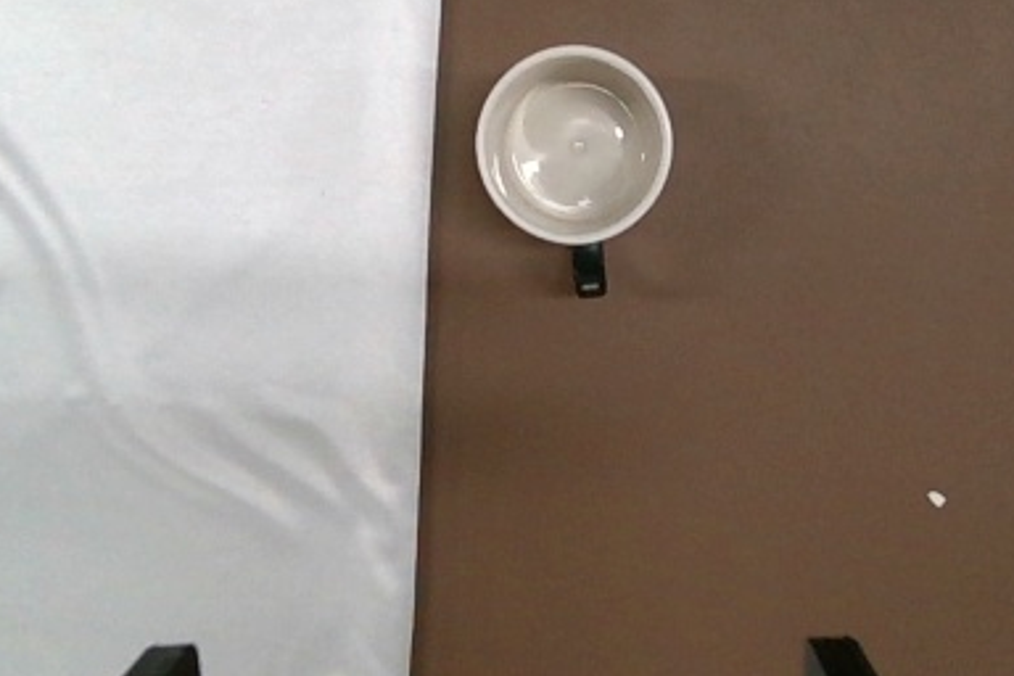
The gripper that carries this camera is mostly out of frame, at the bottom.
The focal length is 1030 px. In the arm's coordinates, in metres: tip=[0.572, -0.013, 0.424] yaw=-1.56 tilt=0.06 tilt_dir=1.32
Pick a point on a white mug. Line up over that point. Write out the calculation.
White mug: pixel (574, 143)
Going straight down, the gripper lands at: (588, 312)
Gap right in the picture ~ -0.007 m
Gap up in the picture ~ 0.096 m
Picture right, in the arm's axes = (cos(yaw), sin(yaw)) = (cos(-1.56), sin(-1.56)) = (0.011, -1.000)
Picture up, in the arm's axes = (-sin(yaw), cos(yaw)) = (1.000, 0.011)
Move = gap right * picture right + gap up * picture up = -0.007 * (0.011, -1.000) + 0.096 * (1.000, 0.011) = (0.096, 0.008) m
Target = tip + move = (0.572, -0.013) + (0.096, 0.008) = (0.668, -0.005) m
Length of the move = sqrt(0.096**2 + 0.008**2) = 0.096 m
Lined up to begin with (within 0.02 m)? 0.096 >= 0.02, so no
